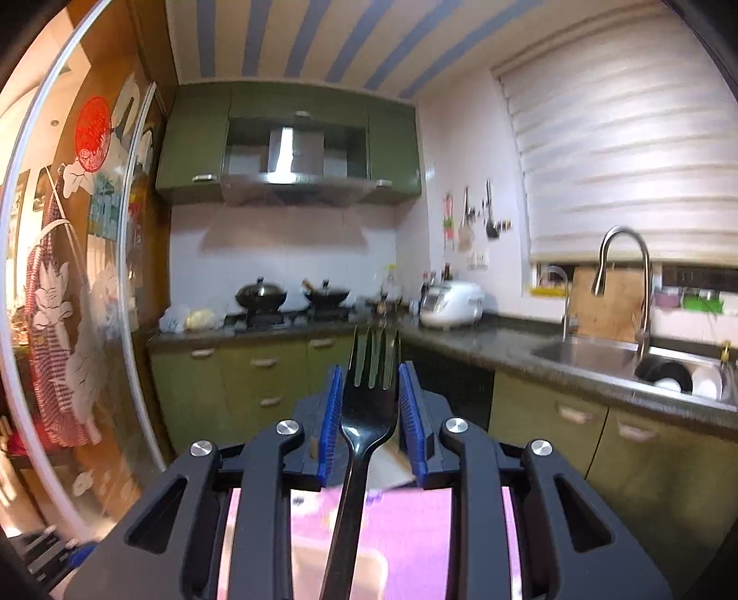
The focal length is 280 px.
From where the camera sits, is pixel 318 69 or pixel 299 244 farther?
pixel 299 244

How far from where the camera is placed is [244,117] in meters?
1.366

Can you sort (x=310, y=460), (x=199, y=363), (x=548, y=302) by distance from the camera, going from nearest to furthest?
(x=310, y=460) < (x=548, y=302) < (x=199, y=363)

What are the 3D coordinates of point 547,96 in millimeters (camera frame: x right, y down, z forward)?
(962, -1109, 967)

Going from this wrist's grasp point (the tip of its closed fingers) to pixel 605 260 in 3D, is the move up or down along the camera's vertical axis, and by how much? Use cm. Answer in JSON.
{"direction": "up", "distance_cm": 18.0}

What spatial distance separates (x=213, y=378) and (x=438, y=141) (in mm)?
2109

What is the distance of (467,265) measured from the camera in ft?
5.486

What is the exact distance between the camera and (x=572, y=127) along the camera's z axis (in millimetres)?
908

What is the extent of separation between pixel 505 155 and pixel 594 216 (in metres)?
0.622

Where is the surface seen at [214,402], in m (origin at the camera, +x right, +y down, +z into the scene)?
(-0.808, 0.521, 1.298)

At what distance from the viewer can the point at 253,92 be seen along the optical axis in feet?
4.459

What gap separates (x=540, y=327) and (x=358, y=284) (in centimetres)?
135.7

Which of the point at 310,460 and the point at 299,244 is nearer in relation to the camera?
the point at 310,460

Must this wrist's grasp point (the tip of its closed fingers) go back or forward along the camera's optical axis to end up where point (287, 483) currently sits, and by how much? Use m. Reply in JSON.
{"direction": "back", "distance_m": 0.063}

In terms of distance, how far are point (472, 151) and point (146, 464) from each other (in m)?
2.489

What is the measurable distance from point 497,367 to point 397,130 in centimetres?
177.7

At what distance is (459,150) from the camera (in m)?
1.612

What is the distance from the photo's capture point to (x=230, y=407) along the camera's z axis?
1336 millimetres

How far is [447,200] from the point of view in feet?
5.839

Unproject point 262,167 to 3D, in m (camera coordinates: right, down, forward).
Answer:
(-0.761, -1.008, 1.816)

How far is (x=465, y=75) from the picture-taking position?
139.5cm

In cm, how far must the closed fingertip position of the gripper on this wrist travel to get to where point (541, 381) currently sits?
71.8

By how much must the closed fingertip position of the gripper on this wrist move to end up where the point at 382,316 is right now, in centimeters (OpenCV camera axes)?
(10.2, 3.7, 168.1)

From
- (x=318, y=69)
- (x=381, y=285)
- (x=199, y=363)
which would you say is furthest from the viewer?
(x=381, y=285)

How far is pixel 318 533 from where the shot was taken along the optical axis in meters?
0.295

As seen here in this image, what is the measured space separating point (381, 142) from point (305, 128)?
0.538 meters

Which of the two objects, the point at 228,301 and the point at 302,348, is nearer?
the point at 302,348
